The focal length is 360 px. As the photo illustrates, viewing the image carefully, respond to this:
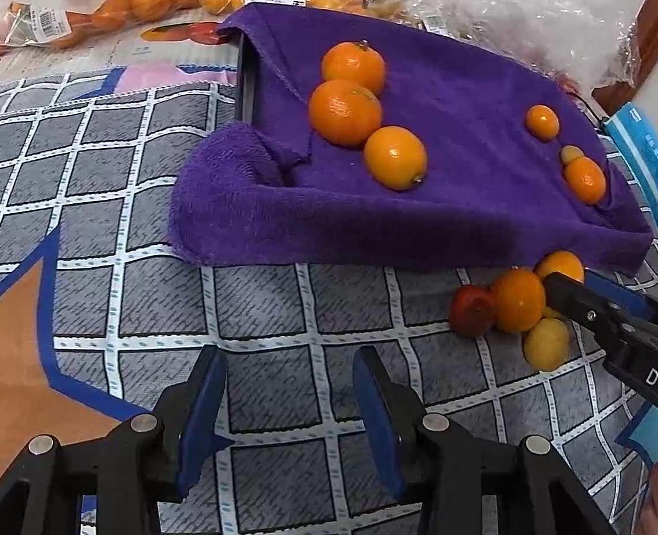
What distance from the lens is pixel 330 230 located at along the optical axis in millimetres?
144

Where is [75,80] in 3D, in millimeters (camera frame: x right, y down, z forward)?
(-179, -138, 184)

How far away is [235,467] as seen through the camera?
0.110m

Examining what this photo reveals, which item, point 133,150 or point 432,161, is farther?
point 432,161

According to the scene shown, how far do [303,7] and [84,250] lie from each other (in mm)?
238

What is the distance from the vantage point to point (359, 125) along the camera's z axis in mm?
180

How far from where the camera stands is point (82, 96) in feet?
0.587

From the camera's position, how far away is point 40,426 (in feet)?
0.310

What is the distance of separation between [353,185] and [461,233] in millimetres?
62

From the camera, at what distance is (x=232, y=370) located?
0.128m

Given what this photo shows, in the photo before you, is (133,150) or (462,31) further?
(462,31)

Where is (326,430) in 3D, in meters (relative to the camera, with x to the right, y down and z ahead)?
(0.000, 0.062, 0.126)

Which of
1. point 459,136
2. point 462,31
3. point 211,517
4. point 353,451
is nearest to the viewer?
point 211,517

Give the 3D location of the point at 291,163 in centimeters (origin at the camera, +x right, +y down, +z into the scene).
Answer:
(-1.8, -5.3, 17.6)

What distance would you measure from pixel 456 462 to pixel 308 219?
10.0 cm

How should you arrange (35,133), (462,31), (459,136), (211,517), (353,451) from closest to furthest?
(211,517) → (353,451) → (35,133) → (459,136) → (462,31)

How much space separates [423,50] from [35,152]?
306 mm

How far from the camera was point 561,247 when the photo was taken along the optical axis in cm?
18.2

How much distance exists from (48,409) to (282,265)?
0.119 m

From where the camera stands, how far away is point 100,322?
0.392 ft

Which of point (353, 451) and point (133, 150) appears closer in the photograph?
point (353, 451)

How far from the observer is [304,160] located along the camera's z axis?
182mm

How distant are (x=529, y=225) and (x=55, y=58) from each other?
366mm
